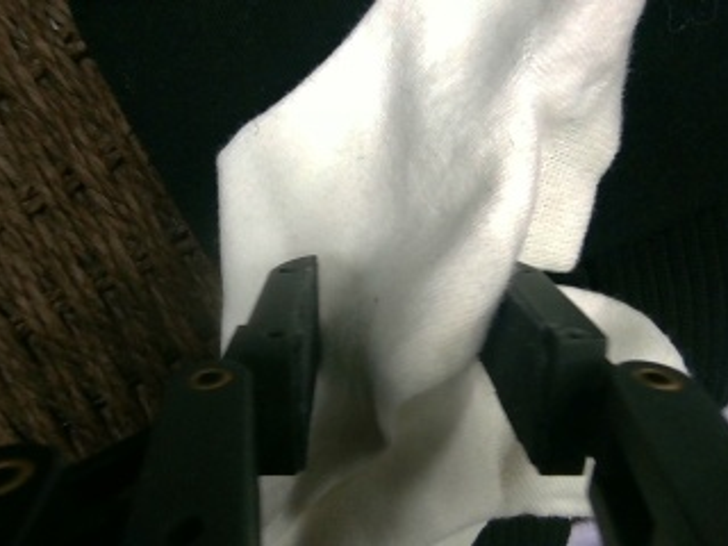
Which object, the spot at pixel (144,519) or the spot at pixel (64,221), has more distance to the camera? the spot at pixel (64,221)
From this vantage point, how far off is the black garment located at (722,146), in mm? Around 116 mm.
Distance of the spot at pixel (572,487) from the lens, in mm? Its depth is about 101 mm.
